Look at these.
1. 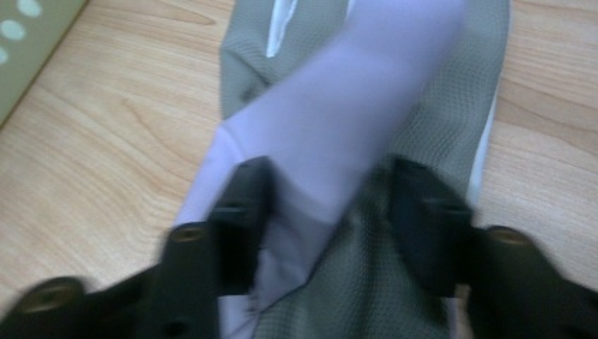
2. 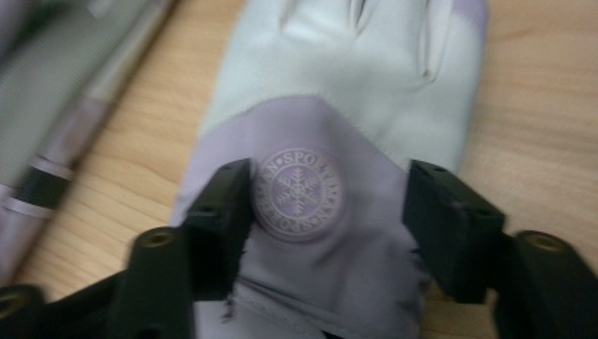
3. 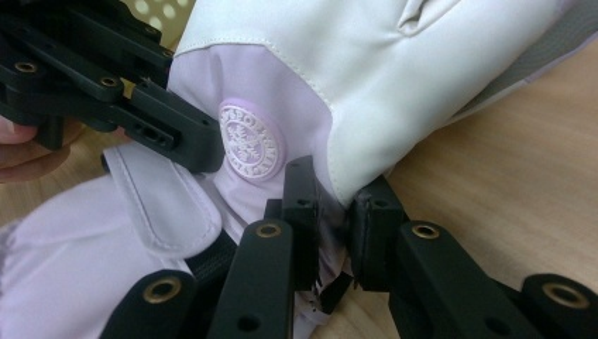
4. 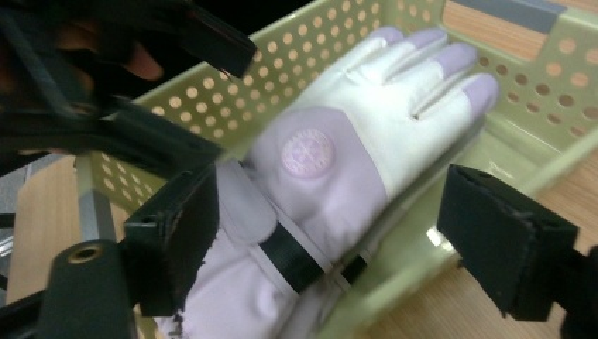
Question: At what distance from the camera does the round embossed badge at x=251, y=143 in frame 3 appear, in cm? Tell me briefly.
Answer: About 10.0 centimetres from the camera.

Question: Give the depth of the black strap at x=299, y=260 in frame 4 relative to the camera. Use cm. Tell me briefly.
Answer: Estimated at 14.5 centimetres.

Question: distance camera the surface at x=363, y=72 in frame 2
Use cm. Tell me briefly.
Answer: About 10.6 centimetres.

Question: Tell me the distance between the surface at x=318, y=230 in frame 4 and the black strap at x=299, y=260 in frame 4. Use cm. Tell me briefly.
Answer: Close to 1.7 centimetres.

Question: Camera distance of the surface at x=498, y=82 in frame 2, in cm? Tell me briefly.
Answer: 13.8 centimetres.

